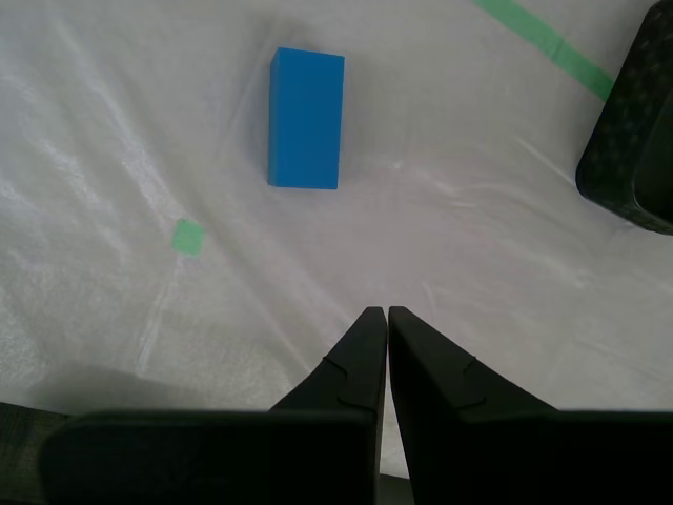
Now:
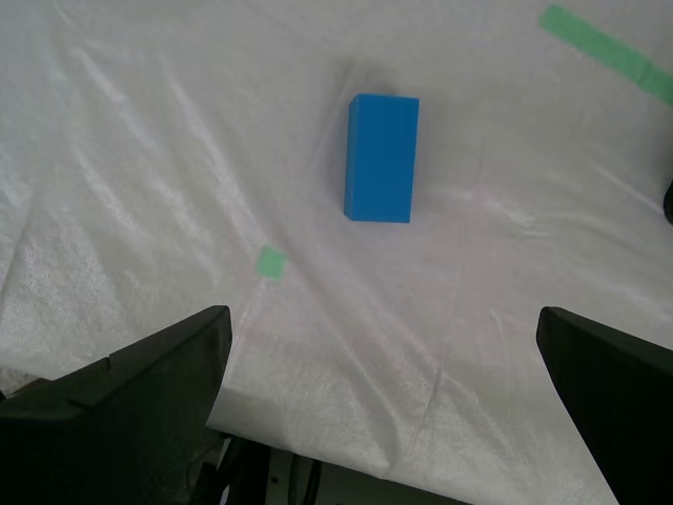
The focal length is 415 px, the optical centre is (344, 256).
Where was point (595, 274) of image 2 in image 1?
[517, 244]
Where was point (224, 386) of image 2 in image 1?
[139, 377]
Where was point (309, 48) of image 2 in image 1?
[224, 0]
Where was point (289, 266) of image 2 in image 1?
[209, 241]
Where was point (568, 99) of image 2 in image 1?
[489, 71]
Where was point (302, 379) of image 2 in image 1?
[227, 363]
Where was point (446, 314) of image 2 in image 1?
[377, 287]
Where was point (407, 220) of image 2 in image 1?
[334, 186]
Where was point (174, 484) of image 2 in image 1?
on the gripper
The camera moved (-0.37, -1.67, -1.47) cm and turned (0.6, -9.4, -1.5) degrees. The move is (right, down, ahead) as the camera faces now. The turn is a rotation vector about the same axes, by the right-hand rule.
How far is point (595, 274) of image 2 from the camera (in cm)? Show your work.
In image 1: (517, 244)
Lens distortion: small
With the camera's turn undone = (517, 244) rotated by (-0.6, 9.4, 1.5) degrees = (604, 253)
Parallax in y = 253 - 274 = -21 px
Pixels from centre = 253 - 256 = -3 px
Depth = (focal length * move down - pixels from centre * move ahead) / parallax = (415 * (-1.67) - (-3) * (-1.47)) / (-21) = (-693.05 - 4.41) / (-21) = -697.46 / (-21) = 33.2 cm
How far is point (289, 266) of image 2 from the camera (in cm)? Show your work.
In image 1: (209, 241)
Lens distortion: small
With the camera's turn undone = (209, 241) rotated by (-0.6, 9.4, 1.5) degrees = (281, 243)
Parallax in y = 243 - 266 = -23 px
Pixels from centre = 243 - 256 = -13 px
Depth = (focal length * move down - pixels from centre * move ahead) / parallax = (415 * (-1.67) - (-13) * (-1.47)) / (-23) = (-693.05 - 19.11) / (-23) = -712.16 / (-23) = 31.0 cm
